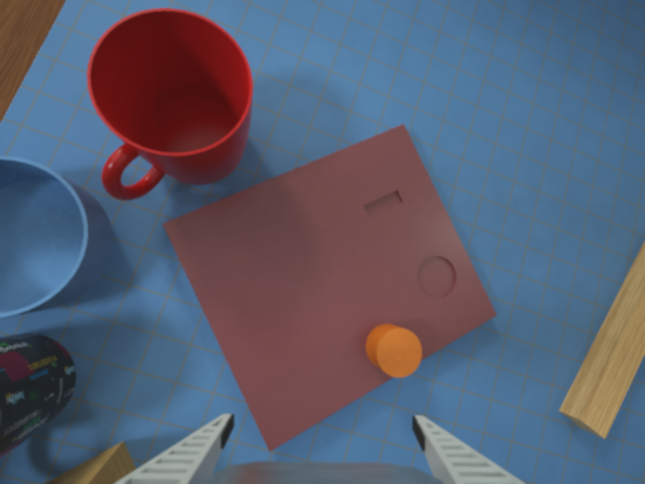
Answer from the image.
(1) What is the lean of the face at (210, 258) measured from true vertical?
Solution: 90 deg
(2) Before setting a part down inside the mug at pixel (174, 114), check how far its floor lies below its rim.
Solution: 0.082 m
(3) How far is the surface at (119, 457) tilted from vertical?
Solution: 0 deg
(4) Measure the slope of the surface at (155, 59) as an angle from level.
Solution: 85 deg
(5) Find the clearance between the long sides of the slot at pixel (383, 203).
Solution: 0.011 m
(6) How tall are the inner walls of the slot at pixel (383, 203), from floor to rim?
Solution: 0.004 m
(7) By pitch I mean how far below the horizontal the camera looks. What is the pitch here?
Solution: 77 deg
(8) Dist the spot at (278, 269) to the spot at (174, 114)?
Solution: 0.149 m
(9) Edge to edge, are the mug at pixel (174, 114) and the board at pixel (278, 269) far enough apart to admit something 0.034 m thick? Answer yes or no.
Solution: no
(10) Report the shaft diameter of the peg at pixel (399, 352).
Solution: 0.035 m
